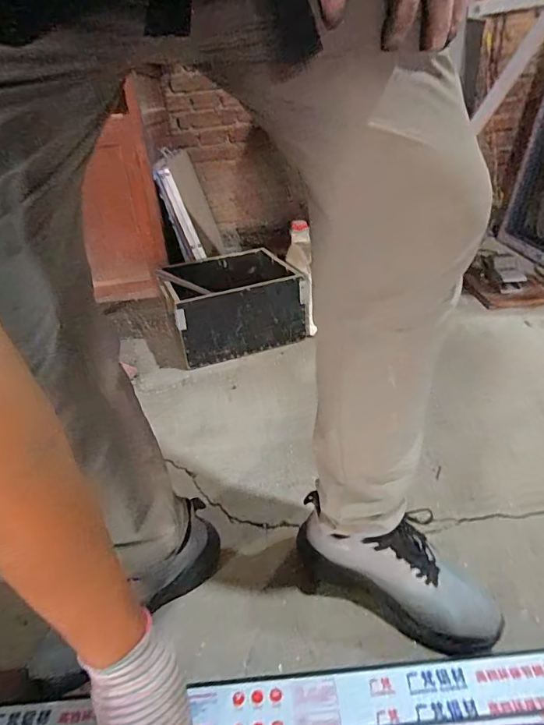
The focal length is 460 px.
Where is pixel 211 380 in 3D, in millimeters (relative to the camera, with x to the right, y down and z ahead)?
(-162, 47, 1225)

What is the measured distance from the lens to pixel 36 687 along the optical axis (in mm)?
539

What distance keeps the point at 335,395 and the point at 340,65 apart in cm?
32.9

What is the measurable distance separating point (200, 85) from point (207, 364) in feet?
4.314

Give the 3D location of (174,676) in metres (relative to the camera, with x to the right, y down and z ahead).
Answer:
(-0.099, 0.319, 0.464)

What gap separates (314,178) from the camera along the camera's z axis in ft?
1.478

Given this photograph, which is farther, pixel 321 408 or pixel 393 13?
pixel 321 408

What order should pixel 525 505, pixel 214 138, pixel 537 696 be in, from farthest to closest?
pixel 214 138 > pixel 525 505 > pixel 537 696

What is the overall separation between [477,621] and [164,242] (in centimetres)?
124.7

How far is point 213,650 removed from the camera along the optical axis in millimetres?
596

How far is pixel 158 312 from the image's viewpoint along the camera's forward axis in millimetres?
1505

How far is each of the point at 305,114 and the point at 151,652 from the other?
53.6cm

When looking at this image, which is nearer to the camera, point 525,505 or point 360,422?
point 360,422

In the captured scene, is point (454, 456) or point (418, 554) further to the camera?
point (454, 456)

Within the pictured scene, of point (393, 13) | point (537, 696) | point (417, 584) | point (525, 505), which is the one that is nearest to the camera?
point (393, 13)

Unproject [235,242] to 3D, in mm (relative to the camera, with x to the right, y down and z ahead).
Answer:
(-174, -577, 2189)

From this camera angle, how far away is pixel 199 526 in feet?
2.275

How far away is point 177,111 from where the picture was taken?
1942 millimetres

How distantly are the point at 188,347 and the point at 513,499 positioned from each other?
815mm

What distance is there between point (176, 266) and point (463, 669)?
4.067 feet

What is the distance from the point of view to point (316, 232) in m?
0.499

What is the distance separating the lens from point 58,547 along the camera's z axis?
0.351m

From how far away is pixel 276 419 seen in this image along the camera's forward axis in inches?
40.78
